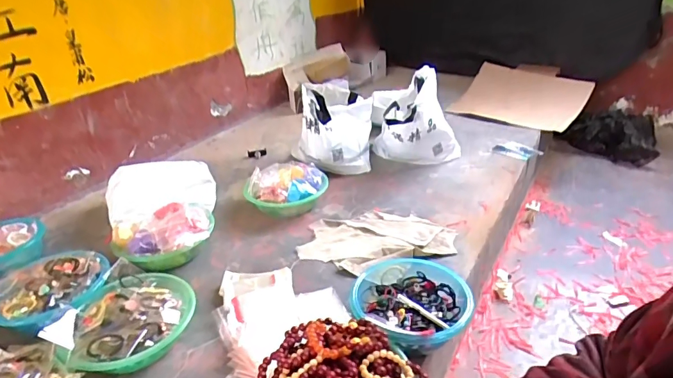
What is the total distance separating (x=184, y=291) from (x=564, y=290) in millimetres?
988

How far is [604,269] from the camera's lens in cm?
128.3

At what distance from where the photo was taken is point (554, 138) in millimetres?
1937

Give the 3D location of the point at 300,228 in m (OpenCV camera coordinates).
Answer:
(-0.098, 0.109, 1.216)

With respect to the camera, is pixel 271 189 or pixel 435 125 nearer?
pixel 271 189

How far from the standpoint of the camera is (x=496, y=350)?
1.035 metres

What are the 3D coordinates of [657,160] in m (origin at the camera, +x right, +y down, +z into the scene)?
(1.318, -0.117, 1.812)

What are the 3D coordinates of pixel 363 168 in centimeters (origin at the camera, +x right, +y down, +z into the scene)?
(9.2, -7.0, 148.1)

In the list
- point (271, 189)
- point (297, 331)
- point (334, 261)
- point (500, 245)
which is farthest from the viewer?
point (500, 245)

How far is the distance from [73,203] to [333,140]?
0.832 meters

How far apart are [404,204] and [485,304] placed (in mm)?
344

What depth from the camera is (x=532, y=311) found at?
3.725ft

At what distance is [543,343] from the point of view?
3.410 ft

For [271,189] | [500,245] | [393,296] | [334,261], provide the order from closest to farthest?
1. [393,296]
2. [334,261]
3. [271,189]
4. [500,245]

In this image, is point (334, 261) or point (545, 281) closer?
point (334, 261)

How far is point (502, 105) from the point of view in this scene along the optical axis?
192.6 centimetres

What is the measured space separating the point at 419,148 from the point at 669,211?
902mm

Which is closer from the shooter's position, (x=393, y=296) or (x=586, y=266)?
(x=393, y=296)

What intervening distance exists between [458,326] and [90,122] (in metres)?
1.297

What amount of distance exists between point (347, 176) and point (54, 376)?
938mm

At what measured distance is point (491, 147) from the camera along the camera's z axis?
1597 millimetres

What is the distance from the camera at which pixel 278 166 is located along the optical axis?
4.303 feet

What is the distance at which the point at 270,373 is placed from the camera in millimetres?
696
